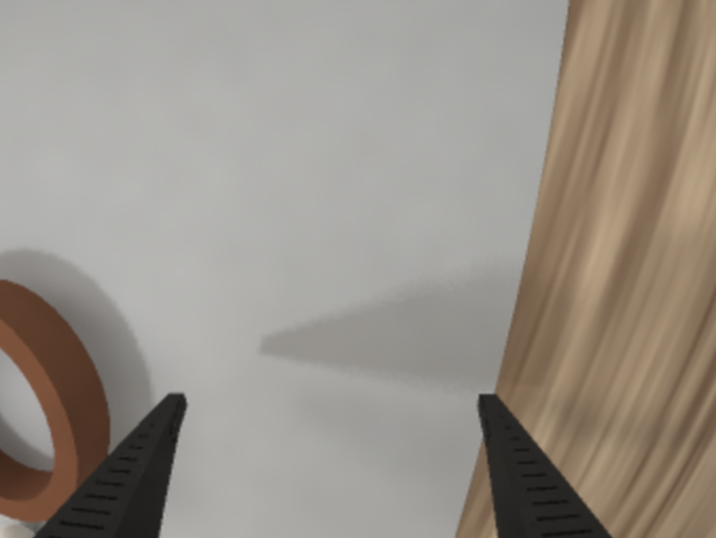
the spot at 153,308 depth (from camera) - 18.0 cm.
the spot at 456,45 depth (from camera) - 14.6 cm.
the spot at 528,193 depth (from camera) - 15.3 cm.
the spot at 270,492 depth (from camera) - 19.0 cm.
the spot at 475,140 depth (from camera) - 15.2 cm.
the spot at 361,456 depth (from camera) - 18.1 cm.
